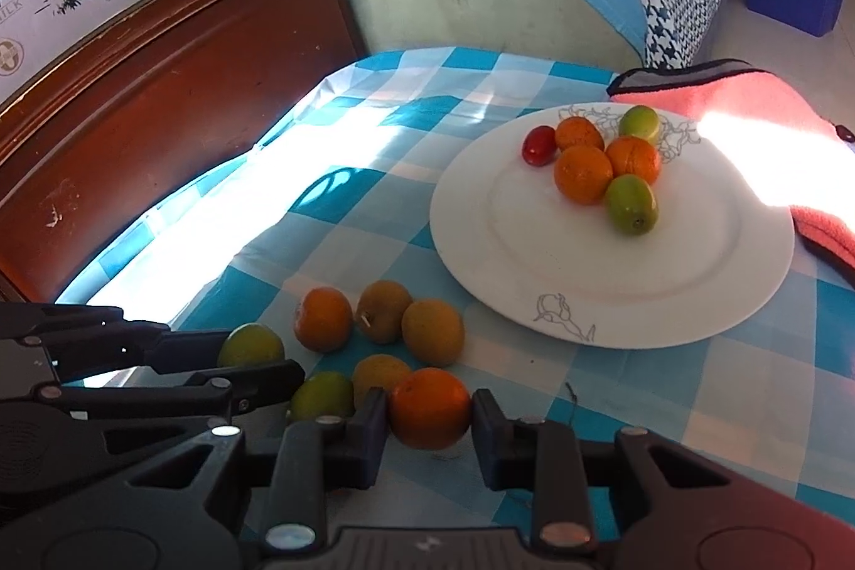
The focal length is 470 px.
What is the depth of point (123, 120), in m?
0.31
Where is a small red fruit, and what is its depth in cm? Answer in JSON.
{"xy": [539, 146], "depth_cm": 27.4}
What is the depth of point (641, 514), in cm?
6.4
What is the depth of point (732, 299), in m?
0.18
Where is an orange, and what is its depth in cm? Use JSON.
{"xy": [431, 404], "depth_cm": 13.5}
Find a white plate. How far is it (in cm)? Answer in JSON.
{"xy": [550, 262], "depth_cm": 22.8}
